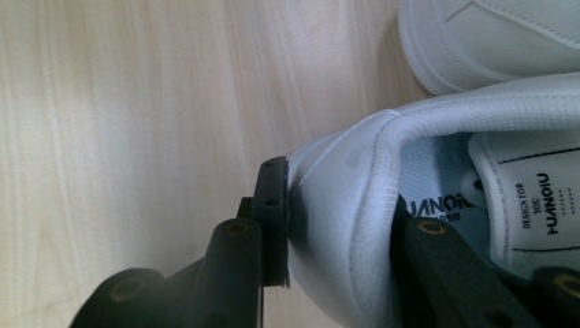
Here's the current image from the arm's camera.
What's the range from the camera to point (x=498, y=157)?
Approximately 0.14 m.
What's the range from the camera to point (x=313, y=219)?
Approximately 0.10 m.
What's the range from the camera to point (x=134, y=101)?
Approximately 0.17 m.
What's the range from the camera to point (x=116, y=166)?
Approximately 0.17 m.
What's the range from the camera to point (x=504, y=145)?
Approximately 0.13 m.
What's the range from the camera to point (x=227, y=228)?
Approximately 0.08 m.
